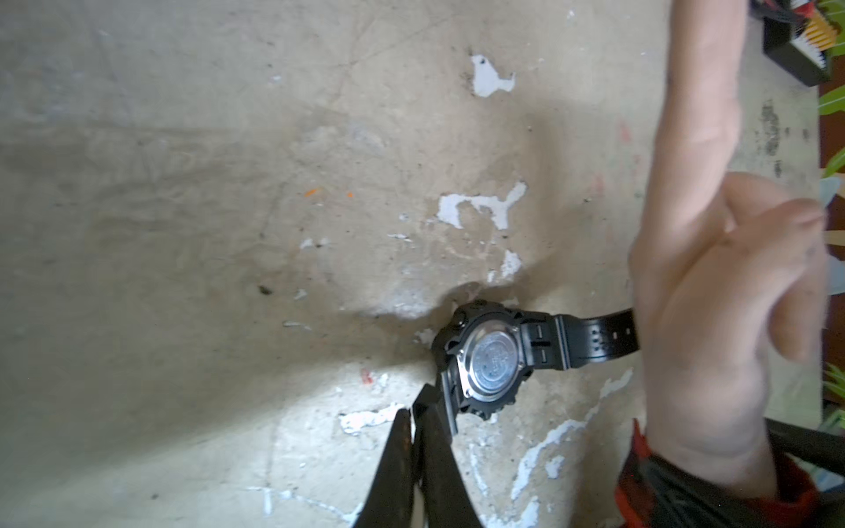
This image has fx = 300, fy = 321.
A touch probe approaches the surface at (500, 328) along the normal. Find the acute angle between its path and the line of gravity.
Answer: 13°
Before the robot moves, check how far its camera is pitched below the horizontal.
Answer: 64°
